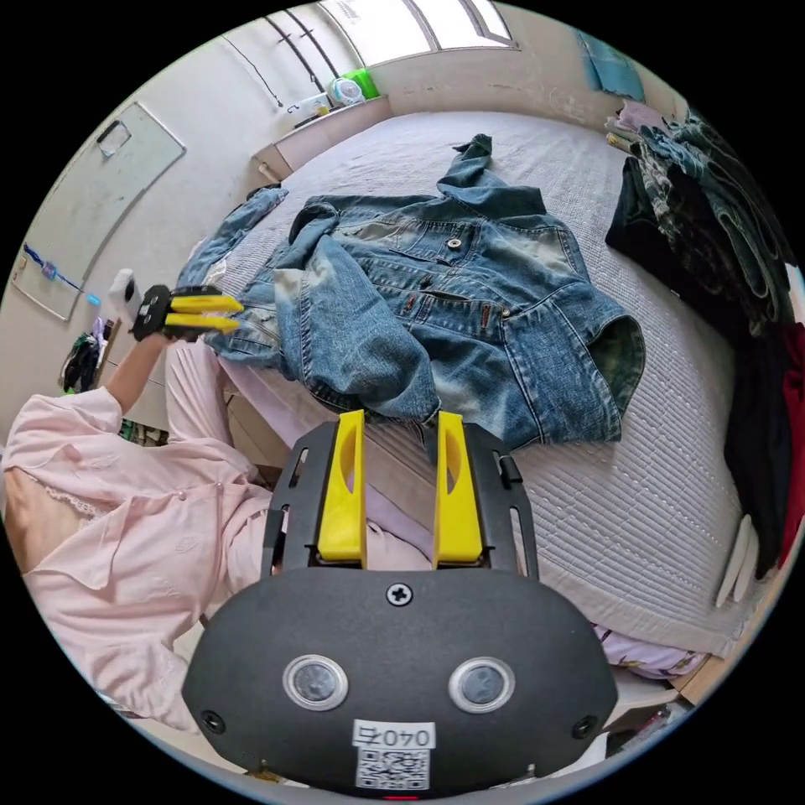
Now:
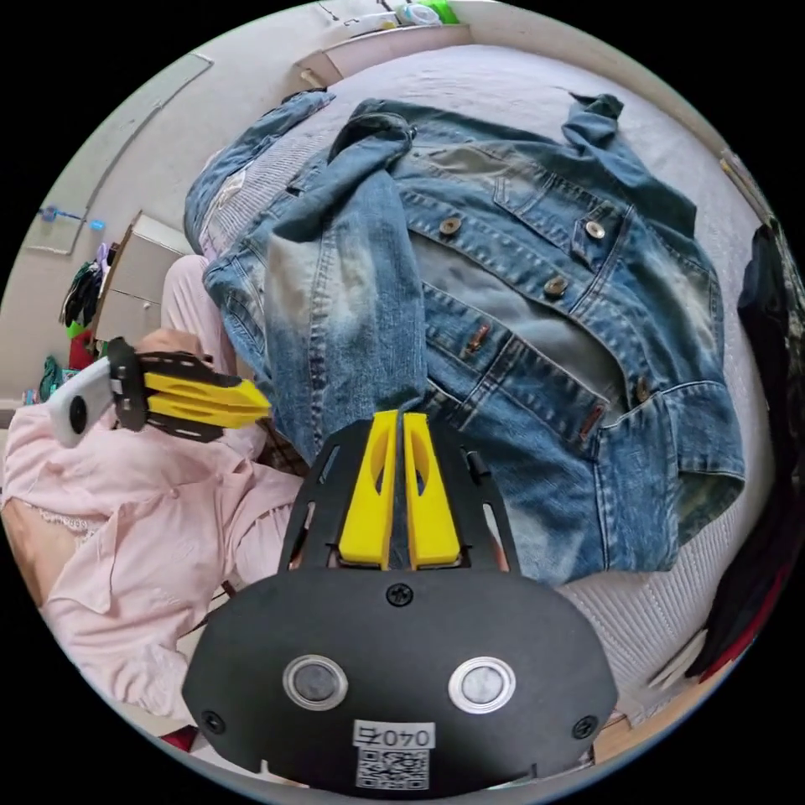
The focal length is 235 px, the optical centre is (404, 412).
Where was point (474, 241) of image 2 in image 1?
[378, 273]
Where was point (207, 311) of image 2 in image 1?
[205, 371]
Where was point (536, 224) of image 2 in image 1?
[415, 254]
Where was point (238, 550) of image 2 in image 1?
[230, 549]
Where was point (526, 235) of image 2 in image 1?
[408, 260]
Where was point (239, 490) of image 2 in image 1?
[237, 498]
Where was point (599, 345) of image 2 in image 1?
[455, 296]
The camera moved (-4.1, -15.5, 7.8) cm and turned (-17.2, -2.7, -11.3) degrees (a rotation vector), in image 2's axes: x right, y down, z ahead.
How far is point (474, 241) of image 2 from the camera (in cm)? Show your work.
Match in image 1: (378, 273)
Lens distortion: too large to triangulate
Depth ≈ 18.8 cm
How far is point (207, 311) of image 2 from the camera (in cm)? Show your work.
Match in image 1: (205, 371)
Lens distortion: too large to triangulate
Depth ≈ 40.4 cm
